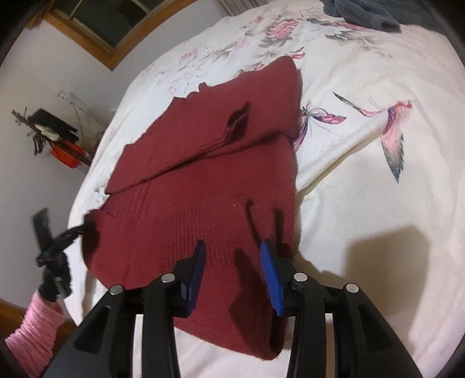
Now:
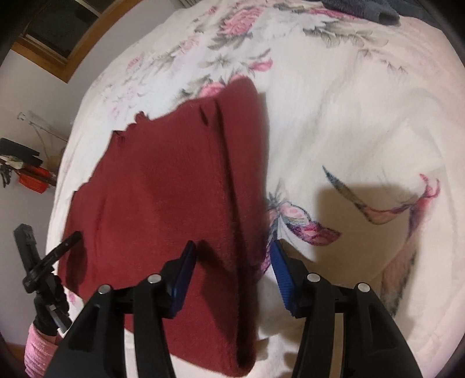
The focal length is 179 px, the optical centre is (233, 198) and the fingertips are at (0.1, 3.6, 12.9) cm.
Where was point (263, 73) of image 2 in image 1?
[298, 60]
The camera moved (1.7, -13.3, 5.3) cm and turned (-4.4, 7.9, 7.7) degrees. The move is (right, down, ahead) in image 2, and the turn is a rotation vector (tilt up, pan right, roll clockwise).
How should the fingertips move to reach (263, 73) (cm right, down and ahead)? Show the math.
Match in image 1: (298, 60)
Lens distortion: too large to triangulate
Depth: about 17.3 cm
Right of the camera: about 3.6 cm
Down from the camera: about -14.8 cm
From the fingertips = (right, down, depth) - fingertips = (3.6, -14.8, 17.3) - (0.1, 3.6, 12.9) = (3.5, -18.4, 4.4) cm
Between the fingers? no
